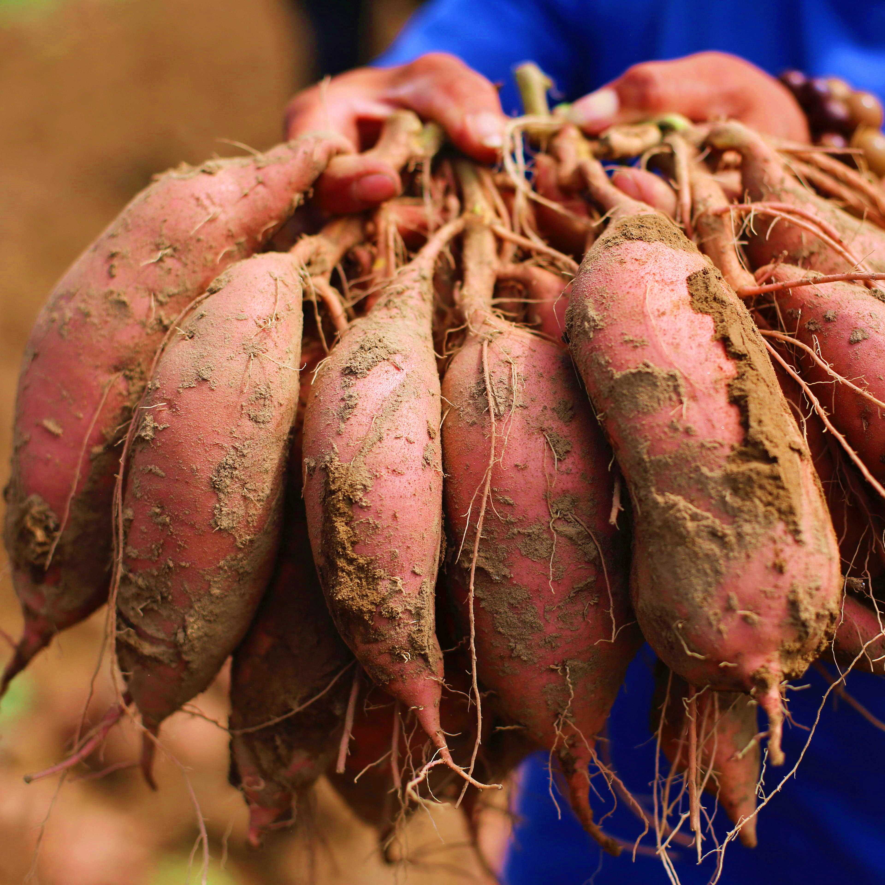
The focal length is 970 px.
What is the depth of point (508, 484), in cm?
34.3
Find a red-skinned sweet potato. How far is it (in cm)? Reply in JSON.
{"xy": [533, 527], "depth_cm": 34.0}
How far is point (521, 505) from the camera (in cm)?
34.1
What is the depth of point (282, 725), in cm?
38.3
